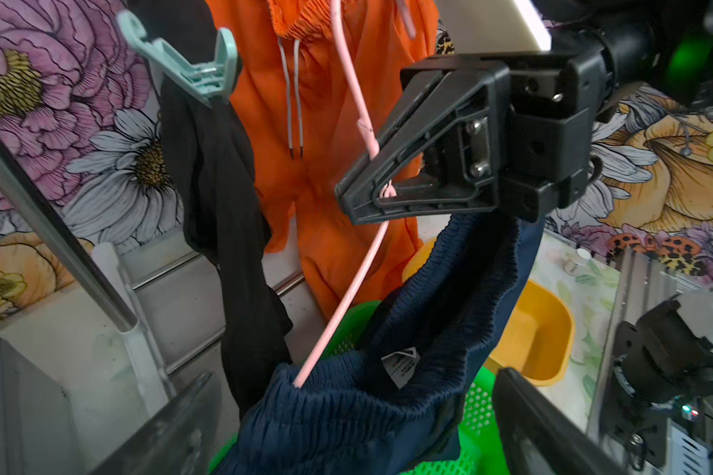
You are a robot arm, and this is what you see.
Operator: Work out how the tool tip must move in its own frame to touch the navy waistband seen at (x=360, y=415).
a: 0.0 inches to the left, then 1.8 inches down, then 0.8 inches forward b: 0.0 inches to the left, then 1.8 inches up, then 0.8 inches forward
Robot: a
